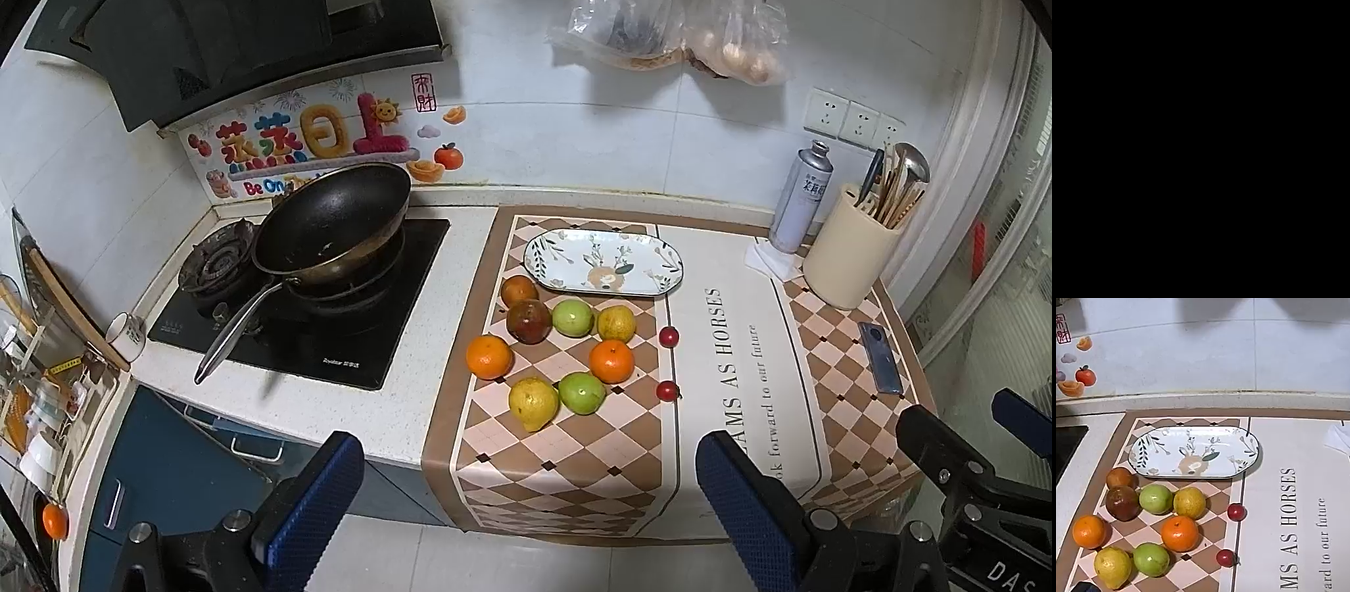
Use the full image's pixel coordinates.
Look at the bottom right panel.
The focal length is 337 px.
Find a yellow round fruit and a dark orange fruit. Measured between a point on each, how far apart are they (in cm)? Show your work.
Yellow round fruit: at (1189, 501), depth ≈ 58.0 cm
Dark orange fruit: at (1120, 478), depth ≈ 62.1 cm
Gap in the image plane ≈ 15.0 cm
Depth gap = 62.1 - 58.0 = 4.1 cm
Straight-line distance = sqrt(gap in the image plane^2 + depth gap^2) = sqrt(15.0^2 + 4.1^2) = 15.6 cm
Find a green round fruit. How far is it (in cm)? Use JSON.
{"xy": [1156, 498], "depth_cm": 58.3}
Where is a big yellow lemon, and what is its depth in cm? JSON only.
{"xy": [1112, 566], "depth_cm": 48.3}
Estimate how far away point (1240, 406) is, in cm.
82.3
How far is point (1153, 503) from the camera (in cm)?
58.3
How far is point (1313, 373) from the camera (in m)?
0.751
